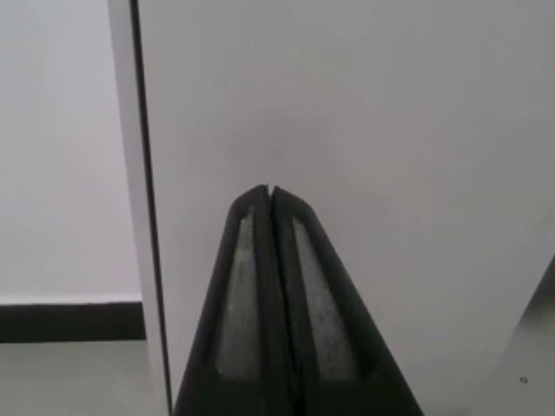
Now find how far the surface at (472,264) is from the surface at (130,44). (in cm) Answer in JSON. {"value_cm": 24.5}
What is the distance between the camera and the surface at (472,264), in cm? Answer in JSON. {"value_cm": 36.6}
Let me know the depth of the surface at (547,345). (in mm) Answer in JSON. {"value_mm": 655}
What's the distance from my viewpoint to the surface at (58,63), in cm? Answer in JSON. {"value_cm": 53.6}
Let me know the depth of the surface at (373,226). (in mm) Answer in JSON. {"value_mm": 331}
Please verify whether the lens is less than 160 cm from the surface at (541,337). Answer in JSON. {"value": true}
